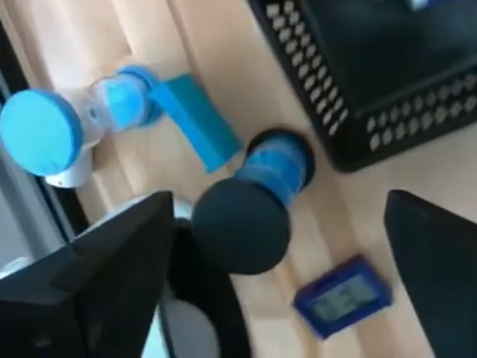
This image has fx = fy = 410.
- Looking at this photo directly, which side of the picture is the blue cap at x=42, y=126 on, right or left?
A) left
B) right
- A
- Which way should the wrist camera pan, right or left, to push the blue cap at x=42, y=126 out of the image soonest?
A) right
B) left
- A
